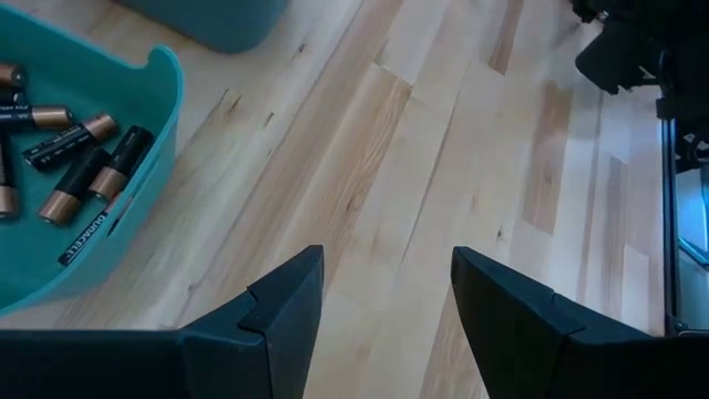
### Which object has the greater depth, the spot at pixel x=94, y=275 or the spot at pixel x=689, y=266?
spot at pixel x=689, y=266

### how far away is the spot at pixel x=248, y=197 from the camera in this shot
In cm, please.
24.9

### Guess how far the spot at pixel x=672, y=82 is from the lens. In cm, please.
32.6

### For this image, determine the depth of the spot at pixel x=428, y=182. In cm, please.
30.5

### Range to the spot at pixel x=88, y=81 in cm?
21.6

### Depth estimate for the spot at pixel x=504, y=57, please. In cm, please.
39.4

